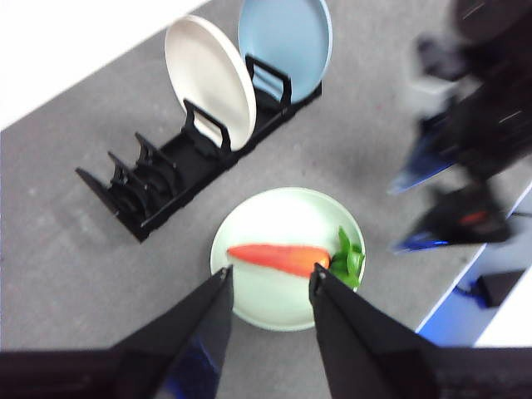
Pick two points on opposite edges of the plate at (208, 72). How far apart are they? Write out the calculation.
Real size ≈ 19.5 cm
Edge pixels: (180, 19), (243, 145)
Apparent size = sqrt((243 - 180)^2 + (145 - 19)^2) = 141 px
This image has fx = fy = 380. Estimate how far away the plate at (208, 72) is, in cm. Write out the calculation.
Depth = focal length * real size / apparent size = 380 * 19.5 / 141 = 52.6 cm
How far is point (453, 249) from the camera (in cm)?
49.2
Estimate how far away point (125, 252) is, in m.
0.552
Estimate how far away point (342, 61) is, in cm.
72.3
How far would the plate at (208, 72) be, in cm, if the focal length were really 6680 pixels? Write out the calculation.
Depth = focal length * real size / apparent size = 6680 * 19.5 / 141 = 923.8 cm
